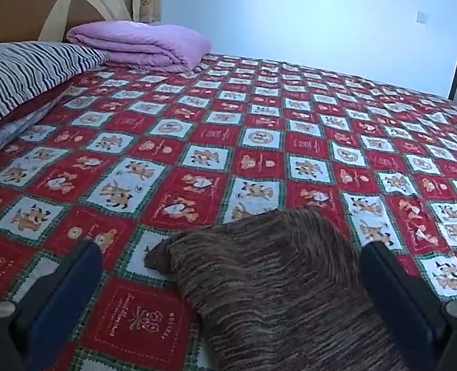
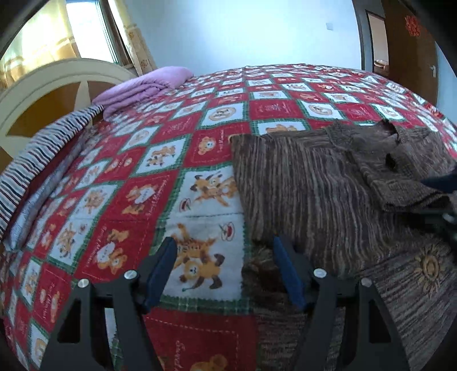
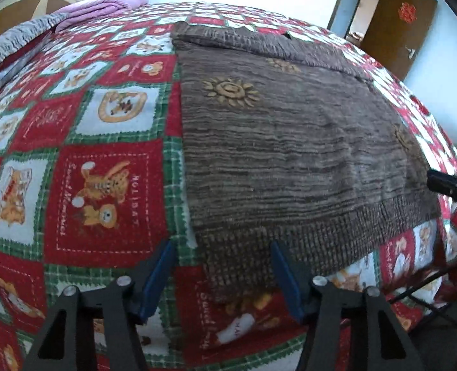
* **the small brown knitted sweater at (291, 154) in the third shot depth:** 16 centimetres.
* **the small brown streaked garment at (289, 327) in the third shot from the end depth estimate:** 26 centimetres.
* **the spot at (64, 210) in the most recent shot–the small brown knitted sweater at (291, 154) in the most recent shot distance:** 18 centimetres.
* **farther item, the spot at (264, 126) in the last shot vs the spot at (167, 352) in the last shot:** The spot at (264, 126) in the last shot.
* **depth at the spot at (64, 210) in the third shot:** 10 centimetres.
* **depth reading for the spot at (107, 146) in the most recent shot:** 13 centimetres.
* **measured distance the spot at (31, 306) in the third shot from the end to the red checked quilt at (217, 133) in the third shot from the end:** 60 centimetres.
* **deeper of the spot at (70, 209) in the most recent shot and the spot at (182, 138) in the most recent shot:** The spot at (182, 138) in the most recent shot.
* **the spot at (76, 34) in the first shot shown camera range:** 102 centimetres.
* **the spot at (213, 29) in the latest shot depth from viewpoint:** 31 centimetres.
